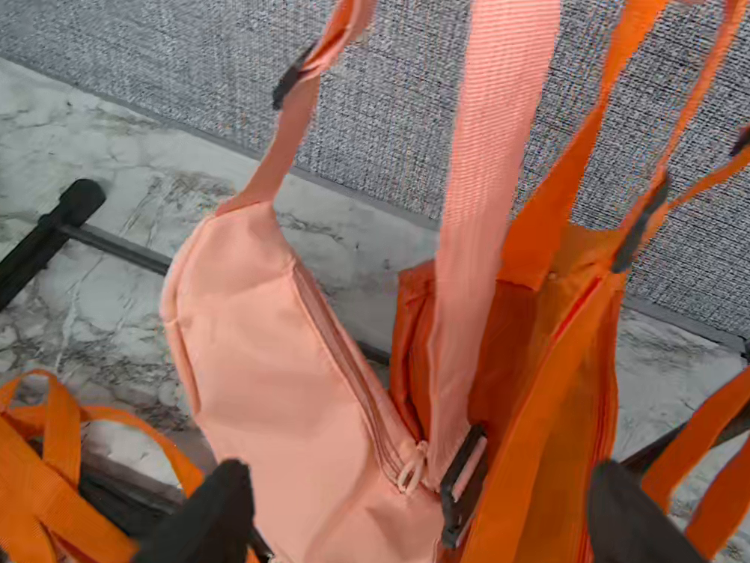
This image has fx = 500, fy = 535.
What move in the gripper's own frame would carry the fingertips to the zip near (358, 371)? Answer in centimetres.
Left: 4.2 centimetres, down: 13.9 centimetres and forward: 17.7 centimetres.

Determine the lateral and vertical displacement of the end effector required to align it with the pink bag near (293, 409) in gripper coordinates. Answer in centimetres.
Left: 8.3 centimetres and down: 15.8 centimetres.

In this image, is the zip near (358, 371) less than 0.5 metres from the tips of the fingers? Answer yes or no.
Yes.

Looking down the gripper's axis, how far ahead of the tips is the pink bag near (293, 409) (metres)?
0.166 metres.

